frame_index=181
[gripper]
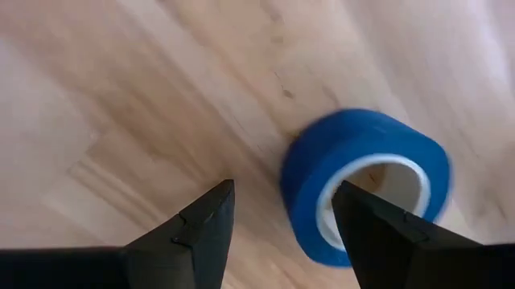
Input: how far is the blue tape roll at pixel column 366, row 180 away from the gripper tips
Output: 3.5 centimetres
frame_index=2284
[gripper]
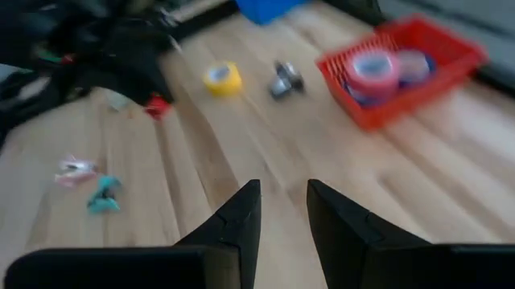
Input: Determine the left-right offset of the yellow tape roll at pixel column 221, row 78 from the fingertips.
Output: left: 7.6 centimetres
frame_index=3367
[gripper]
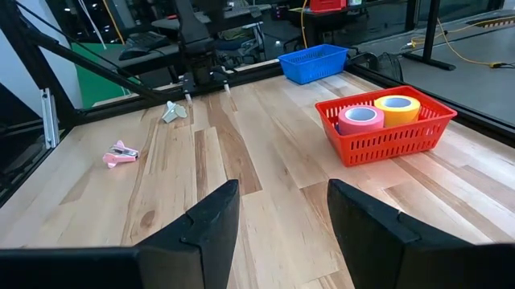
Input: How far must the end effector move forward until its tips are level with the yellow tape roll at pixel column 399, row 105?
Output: 27.5 centimetres
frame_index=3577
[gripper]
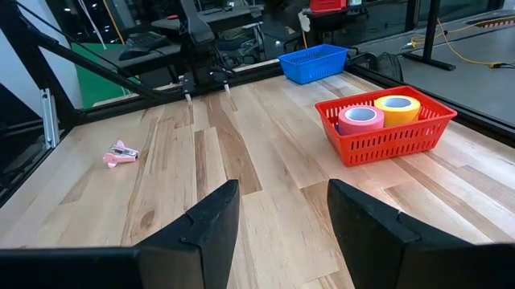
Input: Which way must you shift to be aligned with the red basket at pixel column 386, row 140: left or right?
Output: right
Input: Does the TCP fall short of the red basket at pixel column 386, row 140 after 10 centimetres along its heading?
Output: yep
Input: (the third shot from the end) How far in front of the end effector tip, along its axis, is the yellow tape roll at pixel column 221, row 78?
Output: 34.9 centimetres
